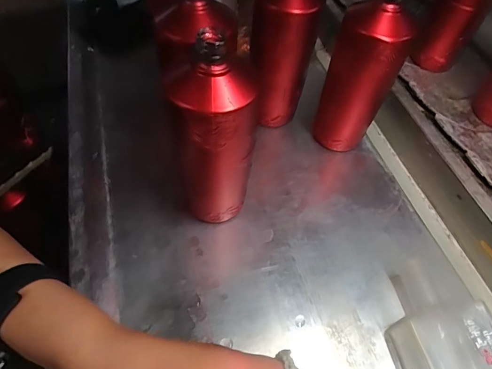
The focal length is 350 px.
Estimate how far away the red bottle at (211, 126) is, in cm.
35.7
